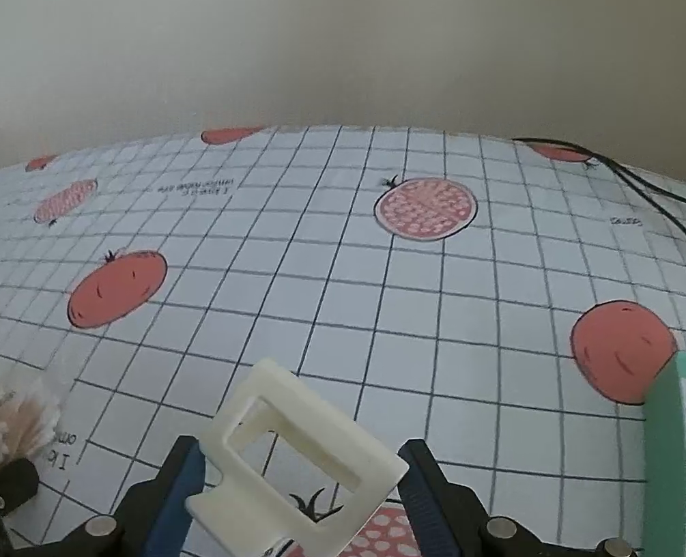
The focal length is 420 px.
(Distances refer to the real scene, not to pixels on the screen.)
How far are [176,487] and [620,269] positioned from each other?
0.247 m

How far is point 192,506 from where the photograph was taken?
0.090 meters

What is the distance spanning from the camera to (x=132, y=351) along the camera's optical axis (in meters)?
0.195

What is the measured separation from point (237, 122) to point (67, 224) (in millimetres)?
229

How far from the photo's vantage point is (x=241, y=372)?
182mm

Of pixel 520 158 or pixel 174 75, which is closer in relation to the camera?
pixel 520 158

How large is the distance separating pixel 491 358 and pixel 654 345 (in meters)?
0.096

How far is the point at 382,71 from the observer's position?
0.385 metres

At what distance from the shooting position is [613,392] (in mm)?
158

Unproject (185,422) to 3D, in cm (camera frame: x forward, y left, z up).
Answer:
(16.4, 6.7, -6.1)

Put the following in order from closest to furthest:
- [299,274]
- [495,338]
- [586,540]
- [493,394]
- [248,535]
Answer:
1. [248,535]
2. [586,540]
3. [493,394]
4. [495,338]
5. [299,274]

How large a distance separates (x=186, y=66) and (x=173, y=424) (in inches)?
16.10

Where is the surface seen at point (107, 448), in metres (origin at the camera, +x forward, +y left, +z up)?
(0.155, 0.104, -0.074)

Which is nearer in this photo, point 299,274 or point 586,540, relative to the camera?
point 586,540

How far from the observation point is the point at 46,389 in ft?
0.588

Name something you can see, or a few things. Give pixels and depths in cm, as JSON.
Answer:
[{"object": "white grid cloth", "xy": [289, 262], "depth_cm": 23.2}]

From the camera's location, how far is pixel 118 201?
1.010ft

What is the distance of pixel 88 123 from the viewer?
18.80 inches
